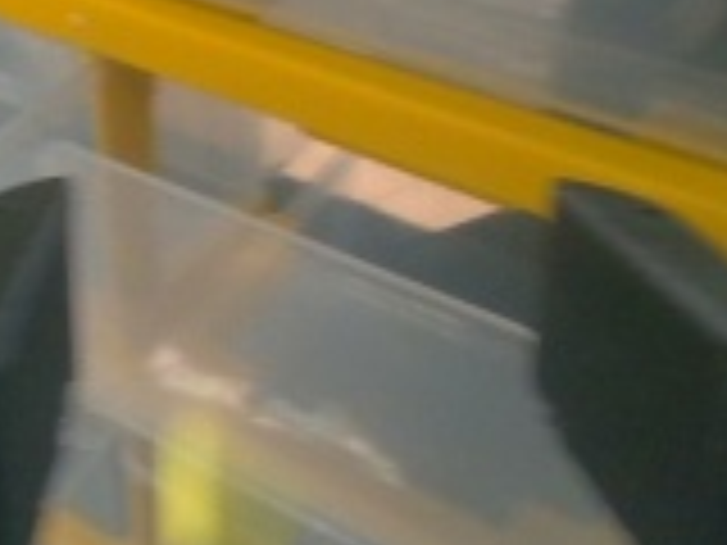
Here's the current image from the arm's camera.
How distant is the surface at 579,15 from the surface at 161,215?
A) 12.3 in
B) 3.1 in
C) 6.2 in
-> B
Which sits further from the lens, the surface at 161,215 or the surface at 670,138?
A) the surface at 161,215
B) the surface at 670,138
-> A
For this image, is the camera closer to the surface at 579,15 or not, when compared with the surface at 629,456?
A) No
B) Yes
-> A
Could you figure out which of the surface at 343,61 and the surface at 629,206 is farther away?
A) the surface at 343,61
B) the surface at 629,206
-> A
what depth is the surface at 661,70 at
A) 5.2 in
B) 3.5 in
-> A
